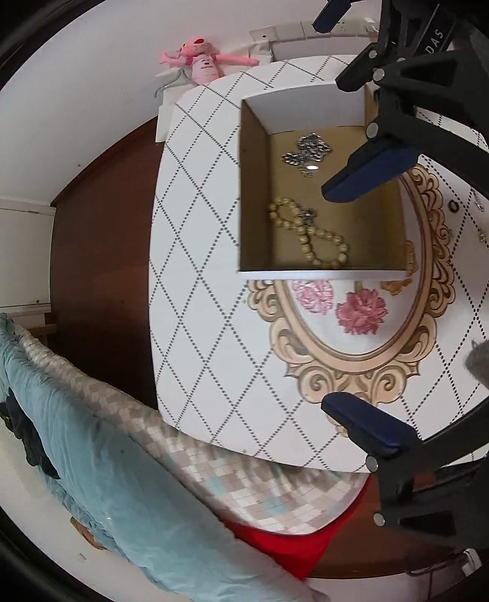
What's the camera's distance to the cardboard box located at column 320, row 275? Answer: 5.7 inches
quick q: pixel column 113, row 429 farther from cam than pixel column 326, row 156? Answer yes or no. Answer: Yes
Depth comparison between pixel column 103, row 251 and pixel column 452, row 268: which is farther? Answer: Pixel column 103, row 251
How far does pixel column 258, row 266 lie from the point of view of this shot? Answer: 7.6 inches
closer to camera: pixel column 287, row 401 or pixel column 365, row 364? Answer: Pixel column 365, row 364
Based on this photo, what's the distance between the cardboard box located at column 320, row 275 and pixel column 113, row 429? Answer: 16.9 inches
